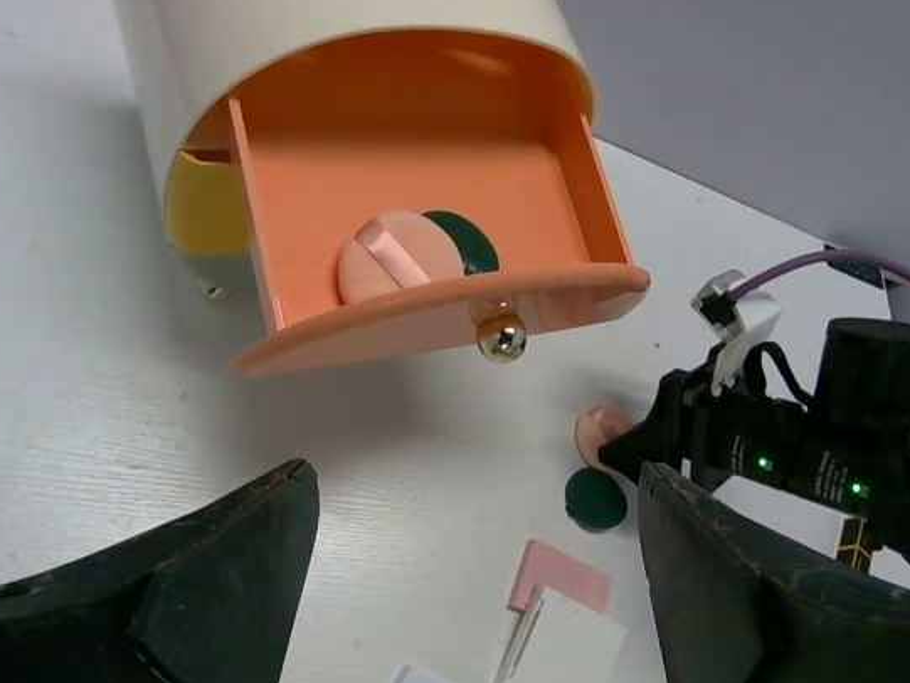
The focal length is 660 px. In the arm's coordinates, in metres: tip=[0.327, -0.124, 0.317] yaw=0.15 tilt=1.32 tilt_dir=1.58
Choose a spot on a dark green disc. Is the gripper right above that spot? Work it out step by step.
Dark green disc: pixel (596, 500)
Spot straight below the gripper: (243, 600)
Offset right in the picture ≈ 0.253 m
Offset up in the picture ≈ 0.091 m
Picture right, in the arm's axes = (cos(yaw), sin(yaw)) = (cos(0.15), sin(0.15)) = (0.989, 0.149)
Picture up, in the arm's axes = (-sin(yaw), cos(yaw)) = (-0.149, 0.989)
Move = offset right · picture right + offset up · picture up = 0.253 · (0.989, 0.149) + 0.091 · (-0.149, 0.989) = (0.237, 0.128) m
Goal = tip + move = (0.327, -0.124) + (0.237, 0.128) = (0.564, 0.004) m
Distance to move = √(0.237² + 0.128²) = 0.269 m
Lined up (within 0.02 m)? 0.269 ≥ 0.02, so no
